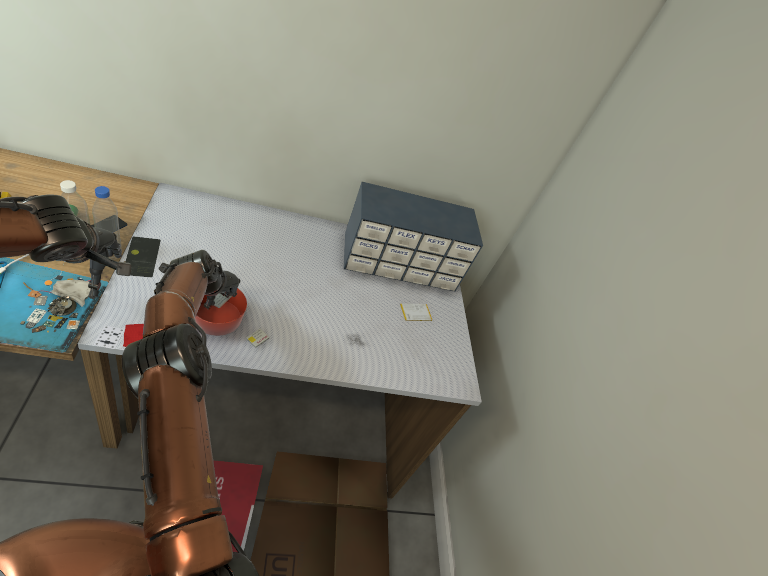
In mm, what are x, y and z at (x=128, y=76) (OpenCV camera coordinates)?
(-659, -545, 1245)

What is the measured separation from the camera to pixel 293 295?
133.1 centimetres

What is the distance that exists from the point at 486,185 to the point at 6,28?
1.31 meters

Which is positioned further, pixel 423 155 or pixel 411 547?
pixel 411 547

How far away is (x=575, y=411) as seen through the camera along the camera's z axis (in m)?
1.19

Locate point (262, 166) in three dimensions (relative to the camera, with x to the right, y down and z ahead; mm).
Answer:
(-364, -364, 1447)

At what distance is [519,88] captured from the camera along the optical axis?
129.4 cm

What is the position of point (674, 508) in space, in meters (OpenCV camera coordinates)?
(0.527, 0.400, 0.876)

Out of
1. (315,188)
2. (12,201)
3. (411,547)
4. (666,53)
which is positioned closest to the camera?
(12,201)

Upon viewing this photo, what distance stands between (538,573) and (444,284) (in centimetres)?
81.0

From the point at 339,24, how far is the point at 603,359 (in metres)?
1.02

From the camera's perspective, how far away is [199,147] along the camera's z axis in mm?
1396

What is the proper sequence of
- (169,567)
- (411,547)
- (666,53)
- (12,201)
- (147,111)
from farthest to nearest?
(411,547), (147,111), (666,53), (12,201), (169,567)

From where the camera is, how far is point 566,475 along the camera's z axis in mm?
1174

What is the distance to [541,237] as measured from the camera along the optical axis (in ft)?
4.89

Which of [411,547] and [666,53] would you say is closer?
[666,53]

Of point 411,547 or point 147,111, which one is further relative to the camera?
point 411,547

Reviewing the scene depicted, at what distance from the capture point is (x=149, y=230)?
4.373 feet

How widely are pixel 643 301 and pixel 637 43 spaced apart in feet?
2.21

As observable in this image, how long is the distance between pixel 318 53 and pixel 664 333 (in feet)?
3.37

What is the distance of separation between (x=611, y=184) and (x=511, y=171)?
33.6cm

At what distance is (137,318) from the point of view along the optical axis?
44.84 inches

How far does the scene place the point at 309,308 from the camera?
1317 millimetres
